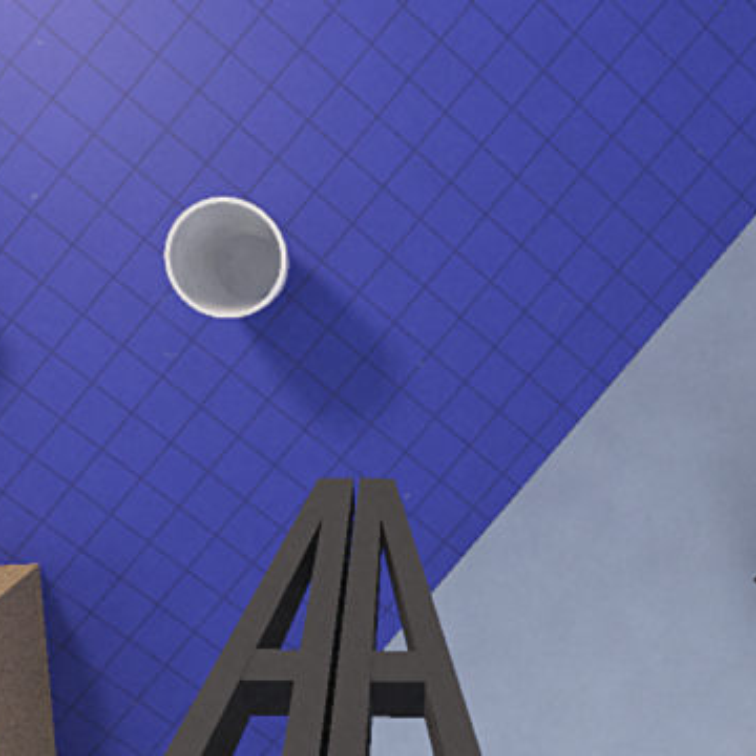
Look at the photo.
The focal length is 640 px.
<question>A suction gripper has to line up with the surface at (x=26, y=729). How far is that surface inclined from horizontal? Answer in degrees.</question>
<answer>90</answer>
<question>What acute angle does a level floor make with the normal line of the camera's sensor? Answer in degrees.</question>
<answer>83</answer>
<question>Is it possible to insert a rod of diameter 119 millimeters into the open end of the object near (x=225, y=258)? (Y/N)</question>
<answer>N</answer>
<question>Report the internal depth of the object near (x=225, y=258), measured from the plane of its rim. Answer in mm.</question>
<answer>67</answer>
